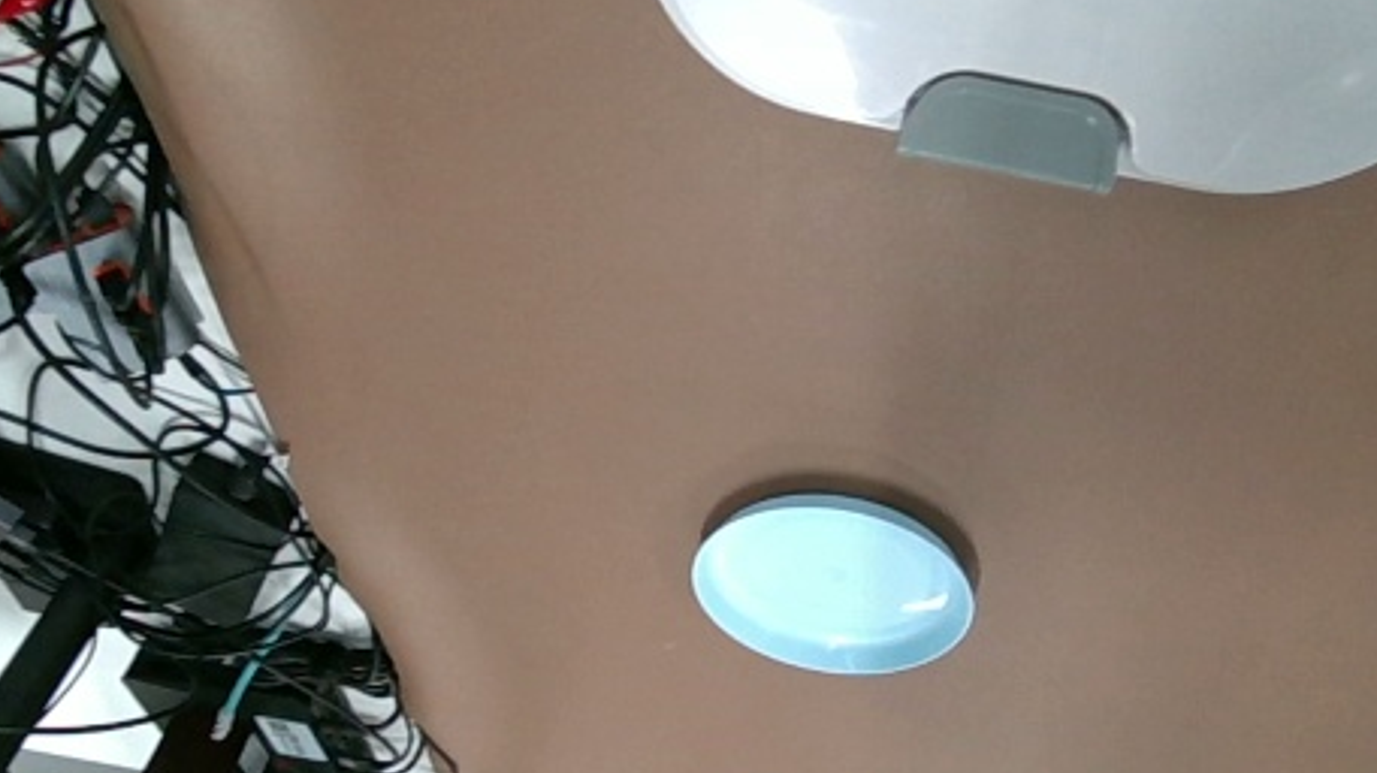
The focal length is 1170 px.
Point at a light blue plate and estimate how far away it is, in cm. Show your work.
Pixel: (825, 581)
Opposite edges: (693, 584), (967, 584)
Size in the image = 967 - 693 = 274 px
Real size ≈ 18.0 cm
Distance from the camera = focal length * real size / size in the image = 1170 * 18.0 / 274 = 76.9 cm
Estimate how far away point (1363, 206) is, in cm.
50.1
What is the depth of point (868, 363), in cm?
62.7
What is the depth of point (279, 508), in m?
0.83
